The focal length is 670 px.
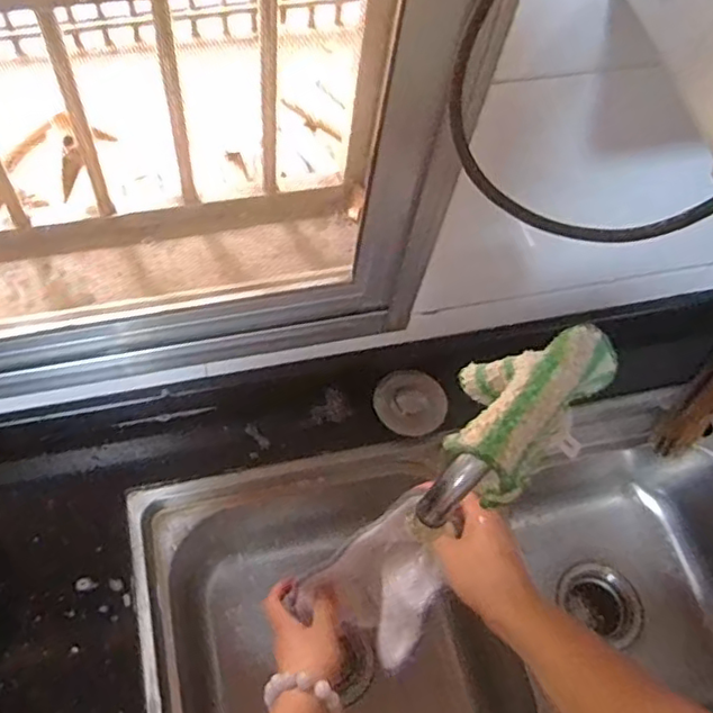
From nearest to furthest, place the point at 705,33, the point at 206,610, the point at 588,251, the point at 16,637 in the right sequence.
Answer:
1. the point at 705,33
2. the point at 16,637
3. the point at 588,251
4. the point at 206,610

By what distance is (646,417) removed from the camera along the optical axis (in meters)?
0.853

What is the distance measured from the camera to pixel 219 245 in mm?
781

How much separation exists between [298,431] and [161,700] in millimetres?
305

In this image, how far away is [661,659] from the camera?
87.0cm

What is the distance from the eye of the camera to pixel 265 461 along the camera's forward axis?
2.468 ft

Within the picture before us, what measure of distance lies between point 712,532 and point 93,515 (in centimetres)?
74.8

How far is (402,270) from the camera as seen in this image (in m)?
0.663

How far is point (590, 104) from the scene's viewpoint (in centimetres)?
52.5

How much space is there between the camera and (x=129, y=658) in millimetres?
624

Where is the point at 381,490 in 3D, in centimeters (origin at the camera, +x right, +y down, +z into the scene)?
(2.6, 15.9, 78.5)

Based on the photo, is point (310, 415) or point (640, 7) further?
point (310, 415)

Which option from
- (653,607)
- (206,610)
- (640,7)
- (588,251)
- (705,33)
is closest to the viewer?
(705,33)

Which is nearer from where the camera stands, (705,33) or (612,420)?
(705,33)

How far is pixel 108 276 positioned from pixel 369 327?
30.6 centimetres

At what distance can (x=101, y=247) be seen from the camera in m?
0.765

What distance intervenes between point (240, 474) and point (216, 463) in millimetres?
29

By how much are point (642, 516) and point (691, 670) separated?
0.191 metres

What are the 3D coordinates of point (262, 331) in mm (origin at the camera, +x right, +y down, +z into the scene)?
(-105, -27, 719)

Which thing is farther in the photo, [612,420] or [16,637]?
[612,420]

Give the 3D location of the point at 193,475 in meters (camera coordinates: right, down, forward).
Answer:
(-0.187, 0.135, 0.741)

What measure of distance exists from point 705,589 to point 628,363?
30.2 centimetres

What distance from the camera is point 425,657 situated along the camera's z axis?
0.819 metres
